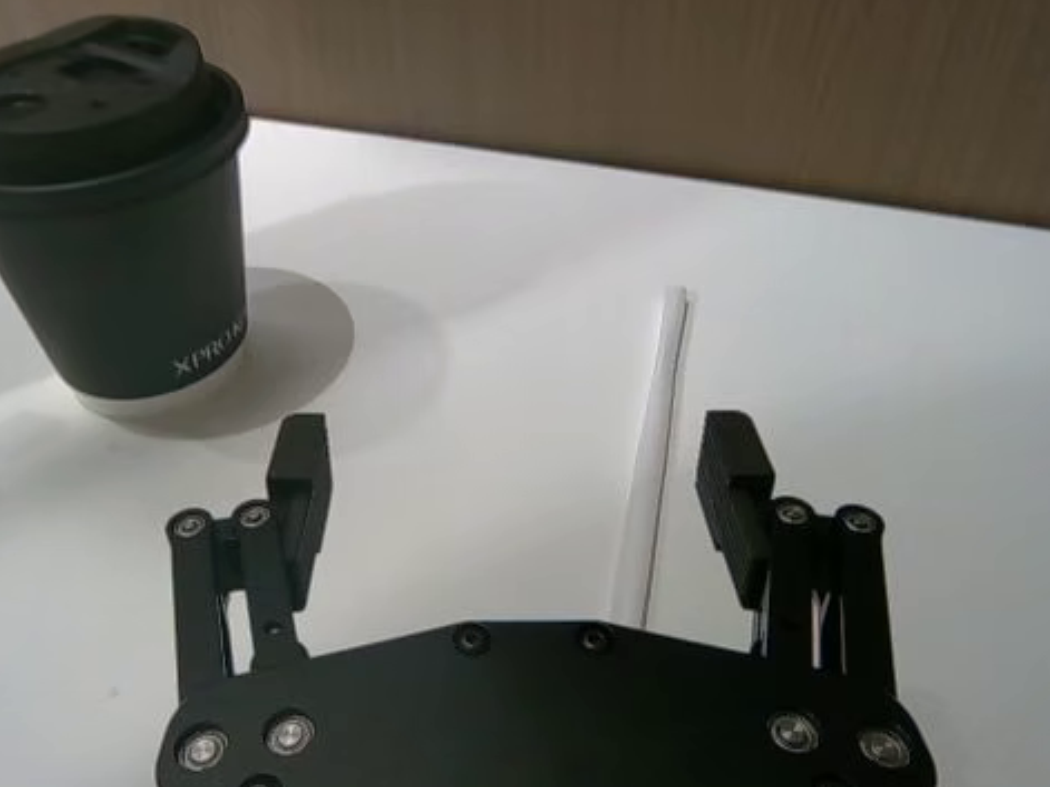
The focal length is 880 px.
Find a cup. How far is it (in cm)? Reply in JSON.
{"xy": [108, 210], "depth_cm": 22.9}
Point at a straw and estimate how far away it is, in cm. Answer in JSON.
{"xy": [656, 431], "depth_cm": 29.0}
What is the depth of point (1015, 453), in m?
0.287
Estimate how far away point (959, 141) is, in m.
0.360
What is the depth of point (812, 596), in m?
0.143
